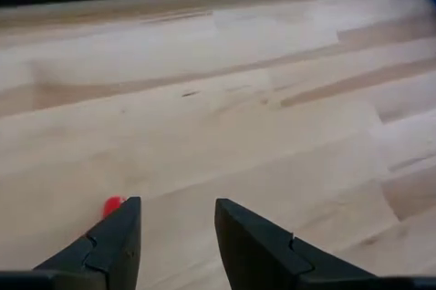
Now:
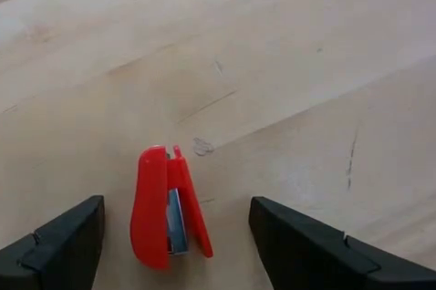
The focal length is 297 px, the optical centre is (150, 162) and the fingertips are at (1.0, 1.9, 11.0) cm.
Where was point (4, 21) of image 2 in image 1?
[37, 121]
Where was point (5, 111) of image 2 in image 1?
[30, 168]
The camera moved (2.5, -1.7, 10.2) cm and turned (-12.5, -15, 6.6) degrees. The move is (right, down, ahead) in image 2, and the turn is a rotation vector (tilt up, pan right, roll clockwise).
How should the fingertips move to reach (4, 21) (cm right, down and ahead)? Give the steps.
Same point in image 1: (37, 121)
Lens distortion: small
Corrected for the turn = (37, 121) rotated by (12.5, 15, -6.6) degrees = (109, 66)
Parallax in x = 109 - 4 = 105 px
Pixels from centre = 109 - 150 = -41 px
Depth = (focal length * move right - pixels from centre * move ahead) / parallax = (297 * 2.5 - (-41) * 10.2) / 105 = (742.5 - (-418.2)) / 105 = 1160.7 / 105 = 11.1 cm
Right of the camera = (x - centre x) * depth / focal length = (4 - 150) * 11.1 / 297 = -5.5 cm
Down from the camera = (y - centre y) * depth / focal length = (21 - 162) * 11.1 / 297 = -5.3 cm
From the fingertips = (right, down, depth) - fingertips = (-5.5, -5.3, 11.1) - (1.0, 1.9, 11.0) = (-6.5, -7.2, 0.1) cm
Between the fingers? no
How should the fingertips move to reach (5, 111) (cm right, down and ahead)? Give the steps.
Same point in image 1: (30, 168)
Lens distortion: small
Corrected for the turn = (30, 168) rotated by (12.5, 15, -6.6) degrees = (110, 113)
Parallax in x = 110 - 5 = 105 px
Pixels from centre = 110 - 150 = -40 px
Depth = (focal length * move right - pixels from centre * move ahead) / parallax = (297 * 2.5 - (-40) * 10.2) / 105 = (742.5 - (-408)) / 105 = 1150.5 / 105 = 11.0 cm
Right of the camera = (x - centre x) * depth / focal length = (5 - 150) * 11.0 / 297 = -5.4 cm
Down from the camera = (y - centre y) * depth / focal length = (111 - 162) * 11.0 / 297 = -1.9 cm
From the fingertips = (right, down, depth) - fingertips = (-5.4, -1.9, 11.0) - (1.0, 1.9, 11.0) = (-6.4, -3.8, 0.0) cm
Between the fingers? no
